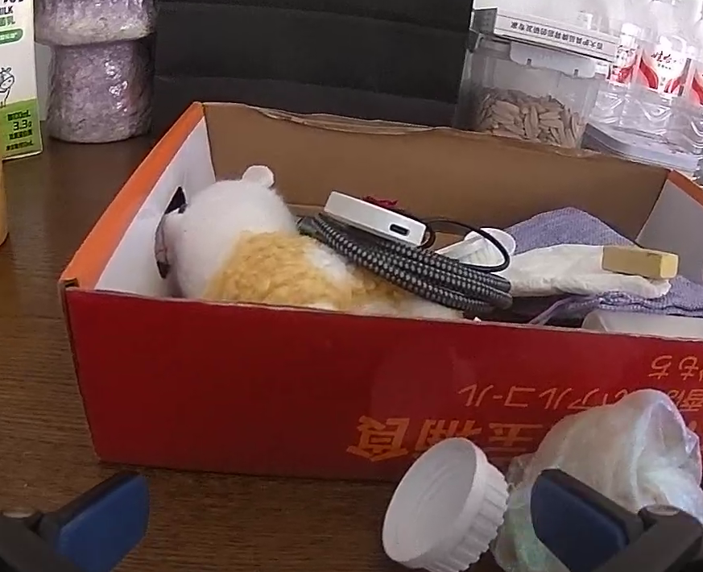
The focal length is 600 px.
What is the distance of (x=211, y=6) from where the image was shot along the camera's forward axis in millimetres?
449

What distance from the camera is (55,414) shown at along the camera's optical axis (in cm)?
20.9

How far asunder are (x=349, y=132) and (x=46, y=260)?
0.196 m

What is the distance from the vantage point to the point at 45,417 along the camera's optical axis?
20.7 cm

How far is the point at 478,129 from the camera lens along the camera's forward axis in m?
0.505

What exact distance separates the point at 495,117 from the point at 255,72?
8.06 inches

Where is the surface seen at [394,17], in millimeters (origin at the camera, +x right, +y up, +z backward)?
(36, 219, -454)

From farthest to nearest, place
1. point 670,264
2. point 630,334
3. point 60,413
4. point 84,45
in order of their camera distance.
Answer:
point 84,45, point 670,264, point 60,413, point 630,334

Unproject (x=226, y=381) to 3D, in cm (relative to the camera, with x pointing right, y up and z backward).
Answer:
(-3.6, -2.8, -17.1)

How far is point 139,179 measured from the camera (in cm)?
23.4

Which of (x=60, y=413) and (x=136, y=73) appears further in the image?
(x=136, y=73)

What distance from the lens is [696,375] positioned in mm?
181

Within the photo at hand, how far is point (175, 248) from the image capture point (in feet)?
0.777

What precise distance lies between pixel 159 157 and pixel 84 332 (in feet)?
0.410

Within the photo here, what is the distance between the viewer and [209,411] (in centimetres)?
17.8

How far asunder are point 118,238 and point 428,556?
0.143m

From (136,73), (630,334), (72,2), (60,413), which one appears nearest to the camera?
(630,334)

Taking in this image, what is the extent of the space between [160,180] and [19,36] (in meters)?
0.290

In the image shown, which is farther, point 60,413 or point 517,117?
point 517,117

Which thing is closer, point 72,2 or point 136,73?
point 72,2

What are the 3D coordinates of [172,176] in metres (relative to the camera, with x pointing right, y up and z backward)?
(-0.085, 0.053, -0.275)

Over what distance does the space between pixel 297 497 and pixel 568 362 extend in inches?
3.87

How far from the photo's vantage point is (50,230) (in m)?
0.343
